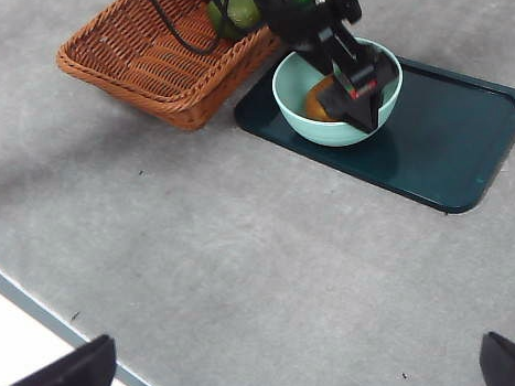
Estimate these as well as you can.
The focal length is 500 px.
Question: I'm trying to aim at the teal-green bowl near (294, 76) — tell me the sideways and up/down shift. A rough figure will do.
Answer: left by 0 centimeters, up by 4 centimeters

Question: In gripper-forward terms, how far away is the teal-green bowl from the tips? A rough figure will do.
Answer: 41 centimeters

